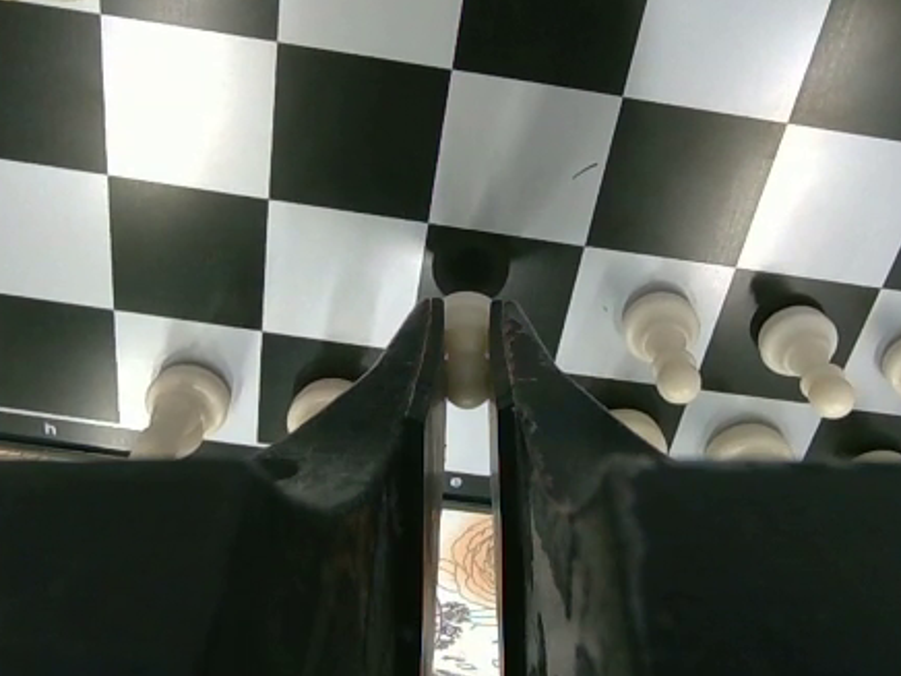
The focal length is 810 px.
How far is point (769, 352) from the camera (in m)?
0.17
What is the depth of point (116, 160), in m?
0.15
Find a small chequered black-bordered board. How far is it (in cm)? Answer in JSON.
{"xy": [734, 11], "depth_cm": 14.1}
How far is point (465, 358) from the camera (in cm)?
14.3
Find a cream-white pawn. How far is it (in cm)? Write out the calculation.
Location: (798, 338)
Opposite edges: (771, 319), (852, 390)
Apparent size = sqrt((852 - 771)**2 + (390 - 319)**2) = 108 px
Real size ~ 2.1 cm
Distance from the camera = focal length * real size / apparent size = 810 * 2.1 / 108 = 15.8 cm
